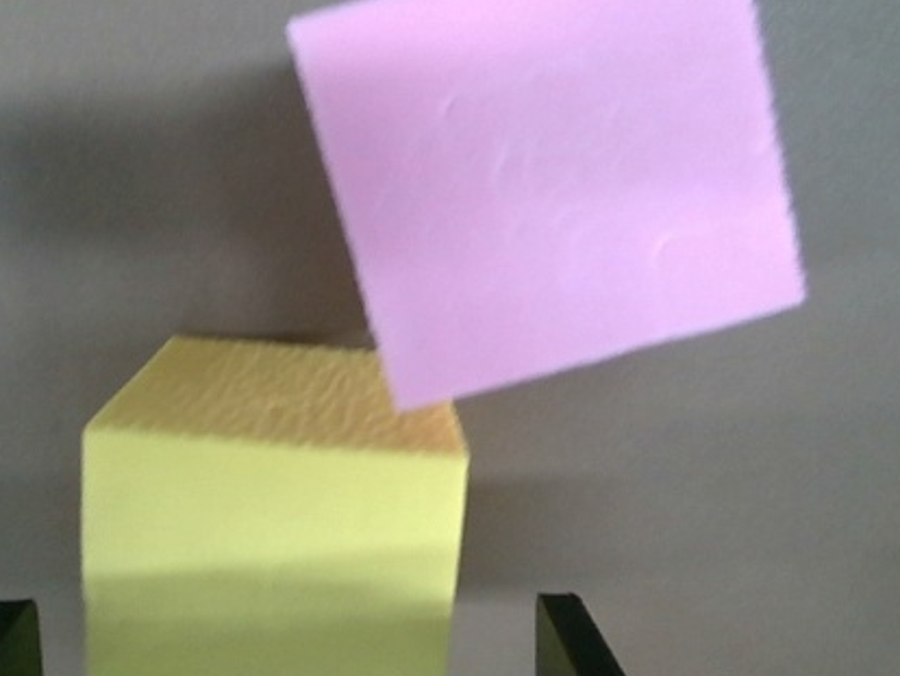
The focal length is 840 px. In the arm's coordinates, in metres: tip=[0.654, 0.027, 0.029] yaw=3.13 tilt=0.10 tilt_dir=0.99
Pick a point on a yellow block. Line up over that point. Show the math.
Yellow block: at (272, 596)
Where the gripper would land: (288, 611)
Gap right in the image ≈ 0.001 m
Gap up in the image ≈ 0.019 m
Image right, in the arm's axes = (cos(yaw), sin(yaw)) = (cos(3.13), sin(3.13)) = (-1.000, 0.012)
Image up, in the arm's axes = (-sin(yaw), cos(yaw)) = (-0.012, -1.000)
Move = gap right × image right + gap up × image up = 0.001 × (-1.000, 0.012) + 0.019 × (-0.012, -1.000) = (-0.001, -0.019) m
Target = tip + move = (0.654, 0.027) + (-0.001, -0.019) = (0.653, 0.008) m
Length of the move = √((-0.001)² + (-0.019)²) = 0.019 m
Lined up to begin with (within 0.02 m)? 0.019 < 0.02, so yes
